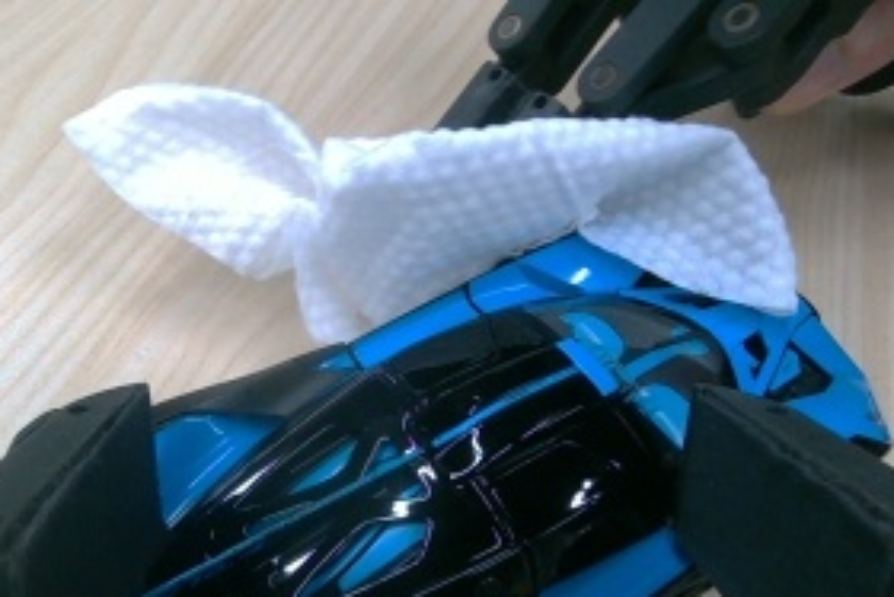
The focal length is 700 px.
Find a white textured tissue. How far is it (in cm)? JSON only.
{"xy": [391, 215], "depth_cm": 12.2}
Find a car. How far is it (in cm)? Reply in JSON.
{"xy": [419, 553], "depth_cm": 8.2}
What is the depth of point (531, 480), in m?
0.086
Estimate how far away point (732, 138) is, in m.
0.113
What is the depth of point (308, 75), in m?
0.213
